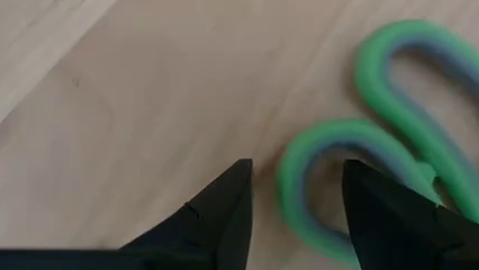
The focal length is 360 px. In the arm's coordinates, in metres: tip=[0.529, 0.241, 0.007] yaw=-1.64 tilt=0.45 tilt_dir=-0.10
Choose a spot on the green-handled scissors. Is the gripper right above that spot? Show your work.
Green-handled scissors: at (428, 160)
Where the gripper would land: (296, 172)
Error right in the image ≈ 0.041 m
Error up in the image ≈ 0.004 m
Image right, in the arm's axes = (cos(yaw), sin(yaw)) = (cos(-1.64), sin(-1.64)) = (-0.069, -0.998)
Image up, in the arm's axes = (-sin(yaw), cos(yaw)) = (0.998, -0.069)
Move = error right × image right + error up × image up = 0.041 × (-0.069, -0.998) + 0.004 × (0.998, -0.069) = (0.001, -0.041) m
Goal = tip + move = (0.529, 0.241) + (0.001, -0.041) = (0.530, 0.200) m
Length of the move = √(0.001² + (-0.041)²) = 0.041 m
Lined up (within 0.02 m)? 0.041 ≥ 0.02, so no
